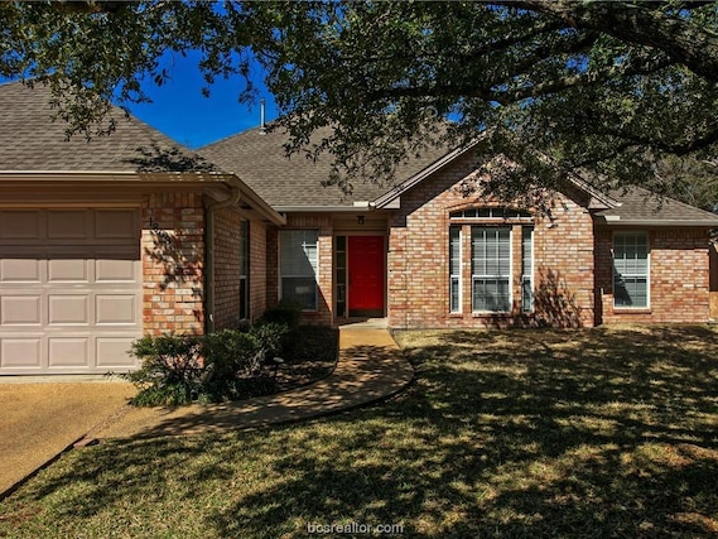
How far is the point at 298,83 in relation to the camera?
5207 millimetres

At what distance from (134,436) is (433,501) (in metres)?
3.19

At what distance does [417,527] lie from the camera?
326 centimetres

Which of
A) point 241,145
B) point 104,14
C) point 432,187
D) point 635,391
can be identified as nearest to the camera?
point 104,14

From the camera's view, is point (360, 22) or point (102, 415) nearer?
point (360, 22)

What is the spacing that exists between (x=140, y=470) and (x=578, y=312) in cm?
1141

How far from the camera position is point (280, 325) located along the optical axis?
8904 millimetres

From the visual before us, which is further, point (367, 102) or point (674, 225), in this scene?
point (674, 225)

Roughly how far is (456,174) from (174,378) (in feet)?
28.7

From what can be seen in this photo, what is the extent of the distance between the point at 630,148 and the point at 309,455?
6.14m

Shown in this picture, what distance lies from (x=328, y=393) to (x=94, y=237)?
4.17 m

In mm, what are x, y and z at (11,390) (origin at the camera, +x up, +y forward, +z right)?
(-1667, 6593, -4776)

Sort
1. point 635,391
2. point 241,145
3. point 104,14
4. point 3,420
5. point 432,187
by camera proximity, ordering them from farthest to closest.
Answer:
point 241,145
point 432,187
point 635,391
point 3,420
point 104,14

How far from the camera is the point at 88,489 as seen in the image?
3800 mm

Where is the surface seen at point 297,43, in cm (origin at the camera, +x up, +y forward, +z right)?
(226, 482, -62)

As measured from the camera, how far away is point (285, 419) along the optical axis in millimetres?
5416

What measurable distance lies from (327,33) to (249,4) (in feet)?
2.74

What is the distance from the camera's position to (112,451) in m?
4.58

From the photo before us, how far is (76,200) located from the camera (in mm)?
6953

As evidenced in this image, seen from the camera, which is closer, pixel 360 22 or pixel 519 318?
pixel 360 22

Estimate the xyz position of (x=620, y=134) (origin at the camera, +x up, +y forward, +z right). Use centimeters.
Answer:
(164, 588, 318)

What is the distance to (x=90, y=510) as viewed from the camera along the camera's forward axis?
137 inches

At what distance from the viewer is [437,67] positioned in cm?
465
